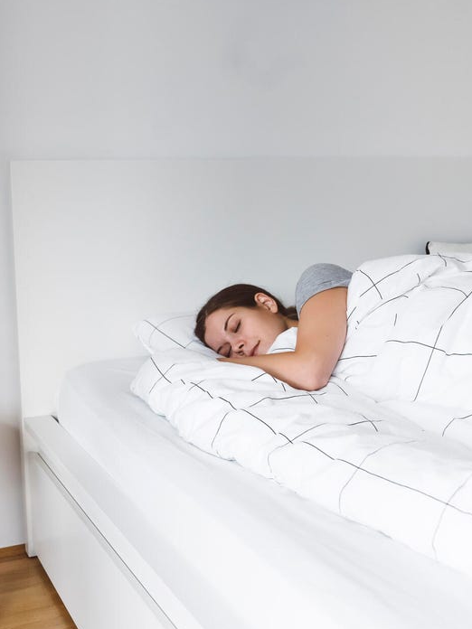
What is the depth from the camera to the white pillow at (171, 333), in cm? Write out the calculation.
Edges: (136, 325), (217, 356)
True span across the view ≈ 22.7 cm
Span in the image = √((217 - 136)² + (356 - 325)²) = 87 px
Focal length ≈ 760 px
Depth = focal length · true span / span in the image = 760 · 22.7 / 87 = 198.3 cm
